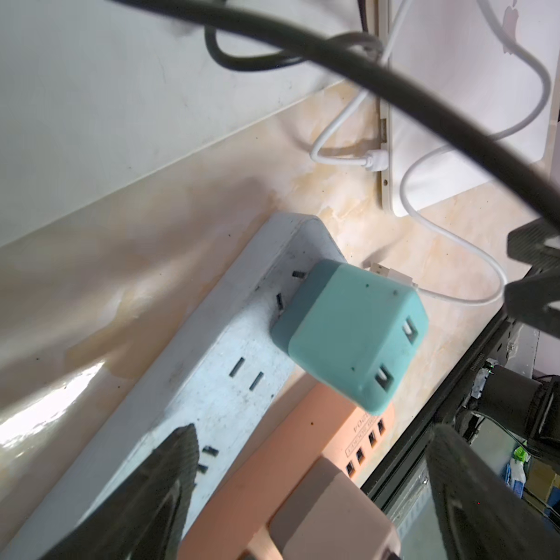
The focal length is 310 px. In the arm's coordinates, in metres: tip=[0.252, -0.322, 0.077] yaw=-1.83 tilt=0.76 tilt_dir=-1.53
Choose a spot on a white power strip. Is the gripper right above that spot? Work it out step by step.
White power strip: at (219, 372)
Spot straight below the gripper: (241, 386)
Offset right in the image ~ -0.009 m
Offset up in the image ~ 0.009 m
Image right, in the arm's axes = (cos(yaw), sin(yaw)) = (cos(-1.83), sin(-1.83)) = (-0.256, -0.967)
Image up, in the arm's axes = (-sin(yaw), cos(yaw)) = (0.967, -0.256)
Move = offset right * image right + offset up * image up = -0.009 * (-0.256, -0.967) + 0.009 * (0.967, -0.256) = (0.011, 0.006) m
Target = tip + move = (0.252, -0.322) + (0.011, 0.006) = (0.263, -0.316) m
Length of the move = sqrt(0.011**2 + 0.006**2) = 0.013 m
Lined up (within 0.02 m)? 0.013 < 0.02, so yes
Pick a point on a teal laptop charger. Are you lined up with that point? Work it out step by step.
Teal laptop charger: at (350, 327)
Spot straight below the gripper: (241, 386)
Offset right in the image ~ 0.025 m
Offset up in the image ~ 0.026 m
Image right, in the arm's axes = (cos(yaw), sin(yaw)) = (cos(-1.83), sin(-1.83)) = (-0.256, -0.967)
Image up, in the arm's axes = (-sin(yaw), cos(yaw)) = (0.967, -0.256)
Move = offset right * image right + offset up * image up = 0.025 * (-0.256, -0.967) + 0.026 * (0.967, -0.256) = (0.019, -0.031) m
Target = tip + move = (0.252, -0.322) + (0.019, -0.031) = (0.271, -0.353) m
Length of the move = sqrt(0.019**2 + (-0.031)**2) = 0.036 m
Lined up (within 0.02 m)? 0.036 >= 0.02, so no
